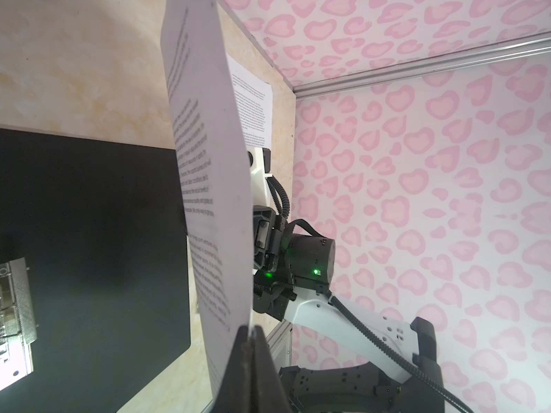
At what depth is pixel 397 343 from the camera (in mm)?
340

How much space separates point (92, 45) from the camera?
22.8 centimetres

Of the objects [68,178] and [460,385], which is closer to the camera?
[68,178]

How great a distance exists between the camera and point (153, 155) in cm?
30.1

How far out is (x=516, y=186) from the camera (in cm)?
63.8

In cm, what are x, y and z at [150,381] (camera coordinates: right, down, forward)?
(-17.7, 23.1, 31.3)

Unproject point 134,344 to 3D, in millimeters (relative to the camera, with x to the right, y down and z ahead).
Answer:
(-185, 168, 288)

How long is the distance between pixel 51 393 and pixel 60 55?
1.009 feet

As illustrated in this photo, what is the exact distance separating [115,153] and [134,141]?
30 mm

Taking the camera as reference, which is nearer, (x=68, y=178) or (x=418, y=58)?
(x=68, y=178)

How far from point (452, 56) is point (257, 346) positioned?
0.856 m

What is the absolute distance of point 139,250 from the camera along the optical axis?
0.287 metres

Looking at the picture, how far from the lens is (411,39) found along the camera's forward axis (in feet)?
1.986

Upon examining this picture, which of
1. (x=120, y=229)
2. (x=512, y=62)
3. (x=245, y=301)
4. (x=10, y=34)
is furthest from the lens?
(x=512, y=62)

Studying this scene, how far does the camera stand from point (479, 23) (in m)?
0.568

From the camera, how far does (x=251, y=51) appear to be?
524 millimetres

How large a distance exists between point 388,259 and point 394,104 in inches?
17.20

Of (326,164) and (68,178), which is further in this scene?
(326,164)

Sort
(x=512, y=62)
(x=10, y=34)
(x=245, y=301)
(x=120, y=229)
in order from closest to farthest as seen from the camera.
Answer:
(x=245, y=301), (x=10, y=34), (x=120, y=229), (x=512, y=62)

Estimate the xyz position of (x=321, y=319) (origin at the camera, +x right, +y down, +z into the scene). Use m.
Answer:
(0.065, 0.155, 0.354)

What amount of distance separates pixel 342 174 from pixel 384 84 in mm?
275

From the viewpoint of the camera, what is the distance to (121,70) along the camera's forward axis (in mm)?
258

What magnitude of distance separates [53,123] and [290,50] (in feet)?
1.905
